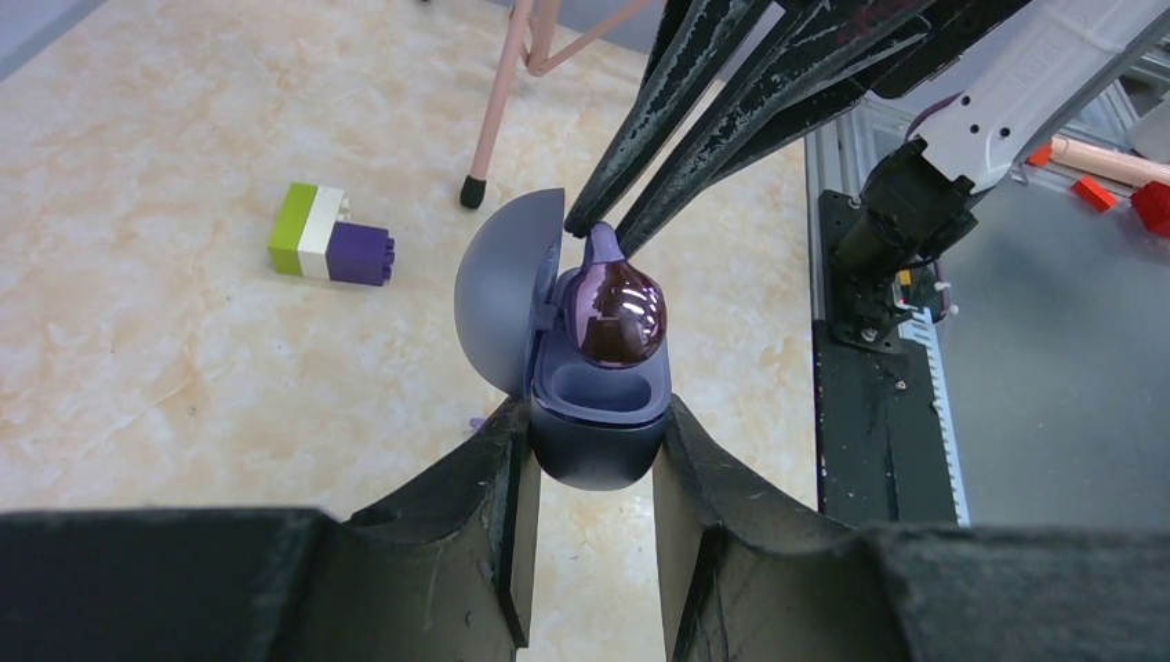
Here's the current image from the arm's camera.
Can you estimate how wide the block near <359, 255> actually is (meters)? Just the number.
0.045

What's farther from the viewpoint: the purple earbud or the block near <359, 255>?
block

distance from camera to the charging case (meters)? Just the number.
0.109

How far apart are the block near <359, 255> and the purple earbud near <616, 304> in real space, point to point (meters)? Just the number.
0.375

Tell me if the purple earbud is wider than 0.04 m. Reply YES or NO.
NO.

